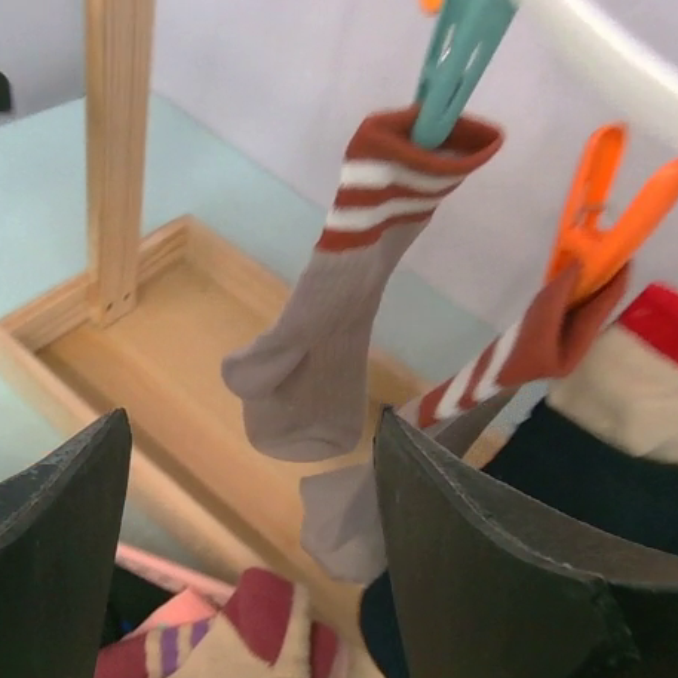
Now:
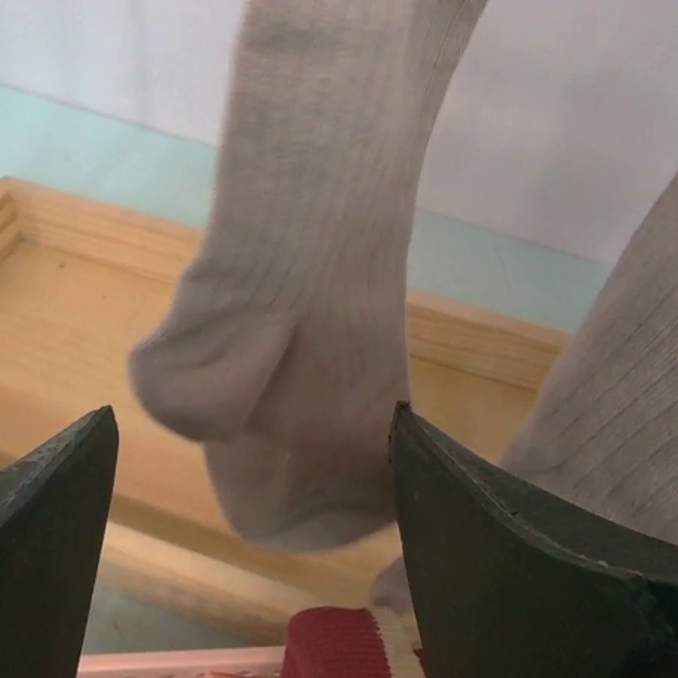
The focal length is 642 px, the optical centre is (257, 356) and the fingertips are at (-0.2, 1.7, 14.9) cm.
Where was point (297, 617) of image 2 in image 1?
[248, 572]
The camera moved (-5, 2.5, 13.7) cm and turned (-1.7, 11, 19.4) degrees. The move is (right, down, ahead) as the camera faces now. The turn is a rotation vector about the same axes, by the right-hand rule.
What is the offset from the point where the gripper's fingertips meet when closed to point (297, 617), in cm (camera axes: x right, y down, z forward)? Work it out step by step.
In image 1: (248, 572)
Lens distortion: small
Corrected for the turn = (248, 572) rotated by (1.7, -11, -19.4) degrees = (196, 565)
Shift in x = 196 - 297 = -101 px
Pixels from centre = 196 - 257 = -61 px
Depth = (focal length × move right - pixels from centre × move ahead) / shift = (642 × (-5) - (-61) × 13.7) / (-101) = (-3210 - (-835.7)) / (-101) = -2374.3 / (-101) = 23.5 cm
Right of the camera = (x - centre x) × depth / focal length = (297 - 257) × 23.5 / 642 = 1.5 cm
Down from the camera = (y - centre y) × depth / focal length = (617 - 356) × 23.5 / 642 = 9.6 cm
From the fingertips = (right, down, depth) - fingertips = (1.5, 9.6, 23.5) - (-0.2, 1.7, 14.9) = (1.7, 7.9, 8.6) cm
Is that point where the fingertips would close? no
